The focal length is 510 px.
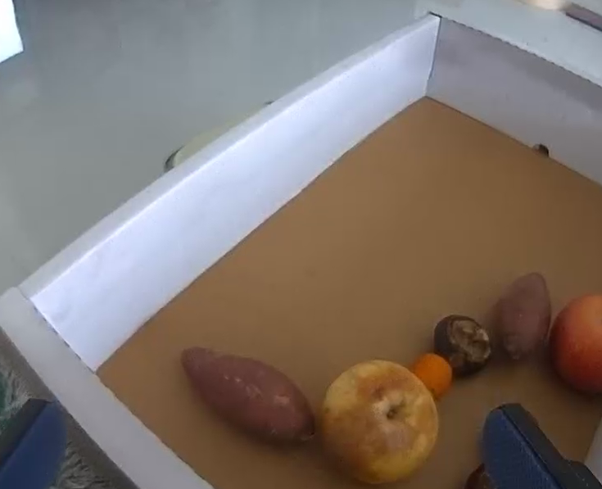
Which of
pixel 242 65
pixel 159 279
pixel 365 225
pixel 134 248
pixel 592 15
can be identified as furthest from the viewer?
pixel 592 15

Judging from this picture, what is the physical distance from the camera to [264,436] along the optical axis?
266 millimetres

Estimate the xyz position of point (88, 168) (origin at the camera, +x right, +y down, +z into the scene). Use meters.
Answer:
(-0.575, -0.211, 1.278)

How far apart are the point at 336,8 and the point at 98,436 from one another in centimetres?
212.3

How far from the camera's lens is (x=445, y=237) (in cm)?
39.2

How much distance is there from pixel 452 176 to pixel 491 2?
2.22 m

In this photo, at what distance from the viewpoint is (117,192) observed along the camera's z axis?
1.22 meters

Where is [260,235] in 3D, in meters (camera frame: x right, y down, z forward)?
(-0.031, -0.007, 0.387)

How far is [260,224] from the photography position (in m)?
0.39

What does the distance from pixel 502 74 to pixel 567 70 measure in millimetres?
69

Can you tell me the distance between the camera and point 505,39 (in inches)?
17.17

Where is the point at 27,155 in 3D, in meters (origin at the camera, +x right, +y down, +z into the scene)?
(-0.795, -0.268, 1.311)

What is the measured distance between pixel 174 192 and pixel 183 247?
0.05 m

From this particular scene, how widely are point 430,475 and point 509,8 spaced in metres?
2.47

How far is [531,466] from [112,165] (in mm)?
1343

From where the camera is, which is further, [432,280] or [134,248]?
[432,280]

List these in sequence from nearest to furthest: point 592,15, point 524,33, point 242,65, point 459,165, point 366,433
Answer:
point 366,433, point 459,165, point 242,65, point 524,33, point 592,15

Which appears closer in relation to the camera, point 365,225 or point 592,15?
point 365,225

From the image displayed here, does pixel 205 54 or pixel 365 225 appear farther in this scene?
pixel 205 54

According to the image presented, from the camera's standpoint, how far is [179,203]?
0.29 m

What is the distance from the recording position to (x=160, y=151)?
1328 mm

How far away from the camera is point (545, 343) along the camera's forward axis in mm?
324

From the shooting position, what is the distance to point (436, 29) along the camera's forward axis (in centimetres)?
47.0
